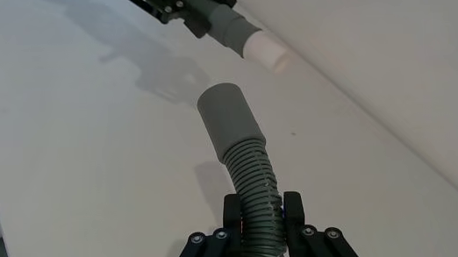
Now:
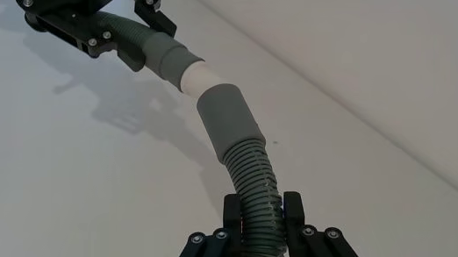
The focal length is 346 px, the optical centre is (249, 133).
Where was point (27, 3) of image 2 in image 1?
out of view
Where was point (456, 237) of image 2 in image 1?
out of view
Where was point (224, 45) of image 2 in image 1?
hidden
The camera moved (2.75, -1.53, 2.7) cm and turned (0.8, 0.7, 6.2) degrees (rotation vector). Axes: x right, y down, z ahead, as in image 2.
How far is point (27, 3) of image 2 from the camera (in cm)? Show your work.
Match in image 1: out of view, so can't triangulate
Depth by eye ≈ 19.0 cm
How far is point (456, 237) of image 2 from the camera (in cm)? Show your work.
Match in image 1: out of view, so can't triangulate
Depth by eye ≈ 39.9 cm
